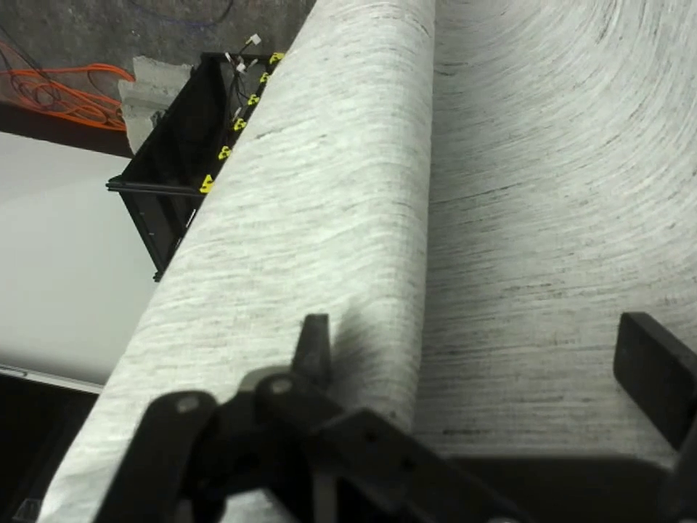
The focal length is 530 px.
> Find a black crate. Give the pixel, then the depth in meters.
<178, 139>, 1.49m
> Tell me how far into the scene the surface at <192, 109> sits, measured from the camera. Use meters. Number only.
1.56
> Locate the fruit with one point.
Not in the image
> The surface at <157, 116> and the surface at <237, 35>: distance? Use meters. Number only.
0.34
